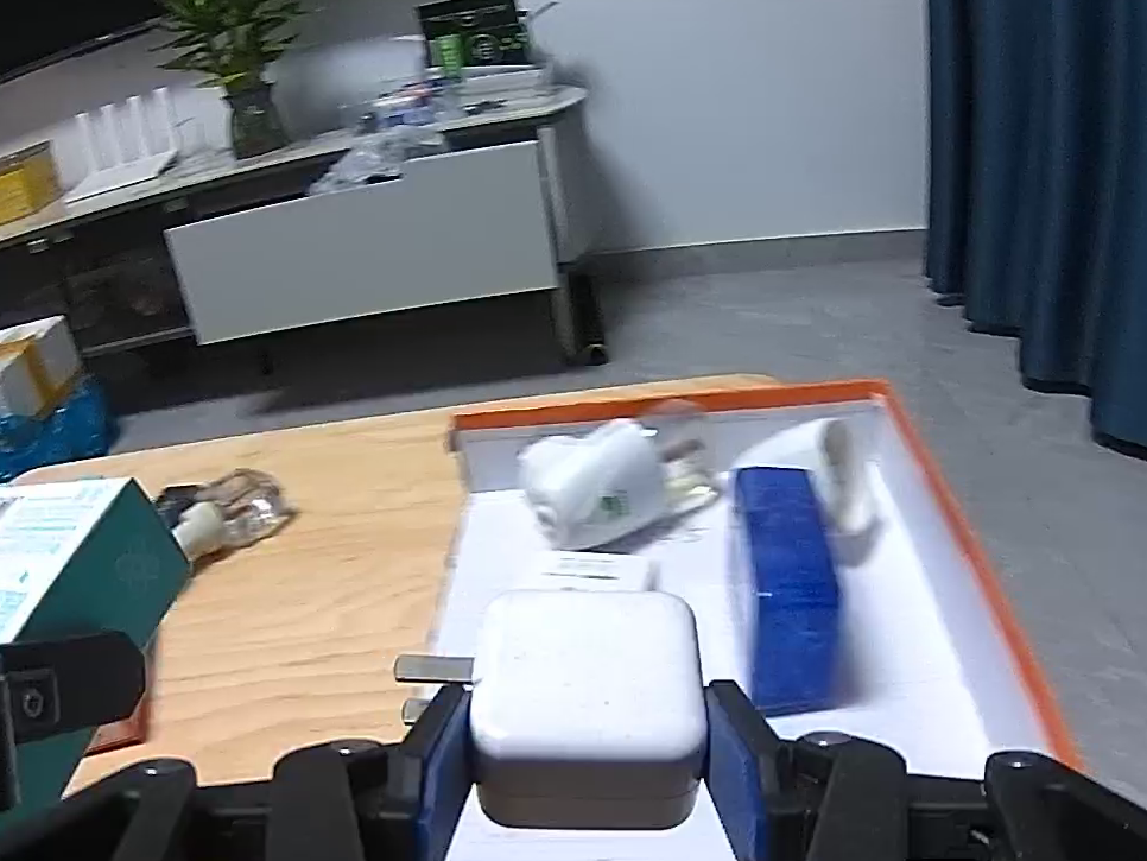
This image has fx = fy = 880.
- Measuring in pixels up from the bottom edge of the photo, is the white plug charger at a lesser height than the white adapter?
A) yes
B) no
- A
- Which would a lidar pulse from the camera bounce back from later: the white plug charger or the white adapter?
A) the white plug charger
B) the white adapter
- B
